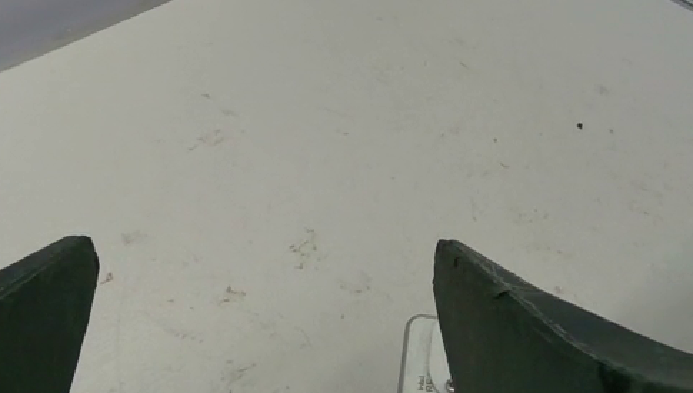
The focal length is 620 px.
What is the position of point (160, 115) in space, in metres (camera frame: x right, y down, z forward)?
(-0.175, -0.077, 0.566)

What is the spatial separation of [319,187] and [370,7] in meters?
0.260

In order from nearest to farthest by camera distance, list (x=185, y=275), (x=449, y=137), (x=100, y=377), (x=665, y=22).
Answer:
(x=100, y=377) < (x=185, y=275) < (x=449, y=137) < (x=665, y=22)

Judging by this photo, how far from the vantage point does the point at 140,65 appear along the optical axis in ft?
1.990

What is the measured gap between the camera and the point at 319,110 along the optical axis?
1.897 ft

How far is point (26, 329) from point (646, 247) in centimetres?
48.8

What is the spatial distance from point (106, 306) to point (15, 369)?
36.5 centimetres

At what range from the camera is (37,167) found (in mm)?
519

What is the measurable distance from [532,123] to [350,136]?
166 mm

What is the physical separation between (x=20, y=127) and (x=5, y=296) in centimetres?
51.9

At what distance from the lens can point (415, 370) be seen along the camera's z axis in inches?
9.83

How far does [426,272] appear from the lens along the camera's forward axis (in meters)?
0.475

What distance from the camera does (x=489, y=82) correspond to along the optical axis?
0.613m

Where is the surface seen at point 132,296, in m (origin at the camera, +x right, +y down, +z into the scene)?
(-0.160, 0.074, 0.448)

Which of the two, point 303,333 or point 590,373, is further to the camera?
point 303,333

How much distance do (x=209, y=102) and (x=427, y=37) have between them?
23.9 centimetres

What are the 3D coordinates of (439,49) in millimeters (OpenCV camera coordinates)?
(93, -151, 642)

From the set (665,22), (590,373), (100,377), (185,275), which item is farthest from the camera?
(665,22)

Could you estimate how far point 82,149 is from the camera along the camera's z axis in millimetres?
534

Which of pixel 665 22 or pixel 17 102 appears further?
pixel 665 22

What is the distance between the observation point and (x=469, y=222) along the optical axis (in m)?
0.507

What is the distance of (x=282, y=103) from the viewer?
0.582m

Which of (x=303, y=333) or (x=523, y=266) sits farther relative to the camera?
(x=523, y=266)
